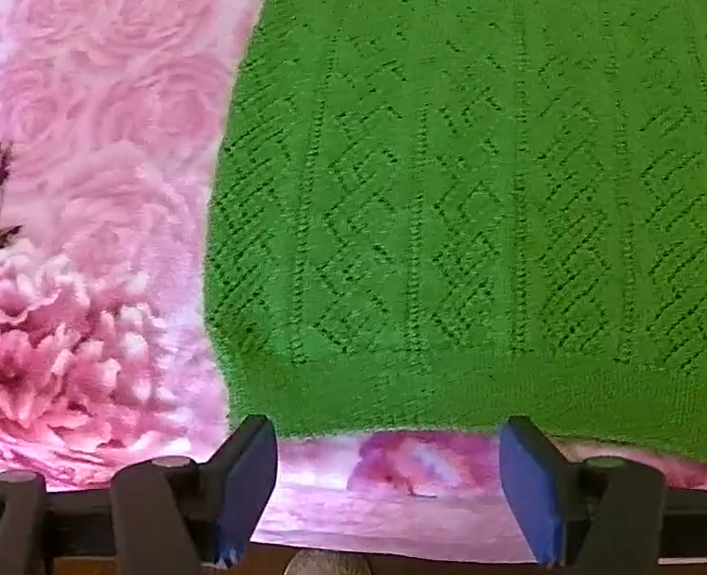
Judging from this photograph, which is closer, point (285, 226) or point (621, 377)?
point (621, 377)

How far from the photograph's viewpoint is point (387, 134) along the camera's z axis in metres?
0.48

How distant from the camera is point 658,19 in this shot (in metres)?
0.51

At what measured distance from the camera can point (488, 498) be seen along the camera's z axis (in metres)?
0.41

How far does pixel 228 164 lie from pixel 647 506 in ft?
1.38

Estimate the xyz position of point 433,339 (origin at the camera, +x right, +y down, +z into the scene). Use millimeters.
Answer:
(48, 32, 420)

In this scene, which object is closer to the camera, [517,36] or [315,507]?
[315,507]

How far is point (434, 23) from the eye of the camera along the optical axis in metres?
0.52

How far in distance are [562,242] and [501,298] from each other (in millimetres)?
56

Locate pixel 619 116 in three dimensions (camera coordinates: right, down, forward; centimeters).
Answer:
(19.1, -12.2, 46.7)

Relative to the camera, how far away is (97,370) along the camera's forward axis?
441mm

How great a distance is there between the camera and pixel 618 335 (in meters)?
0.41

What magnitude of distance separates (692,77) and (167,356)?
439 millimetres

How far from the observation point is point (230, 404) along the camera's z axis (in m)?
0.42

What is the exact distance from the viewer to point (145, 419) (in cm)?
42.9

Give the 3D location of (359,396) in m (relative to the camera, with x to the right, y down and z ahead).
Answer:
(0.003, 0.065, 0.414)

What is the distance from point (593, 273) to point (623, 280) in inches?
0.80

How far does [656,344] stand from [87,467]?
15.09 inches

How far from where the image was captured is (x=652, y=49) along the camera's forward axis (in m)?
0.50

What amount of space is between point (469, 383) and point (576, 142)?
18.6 centimetres
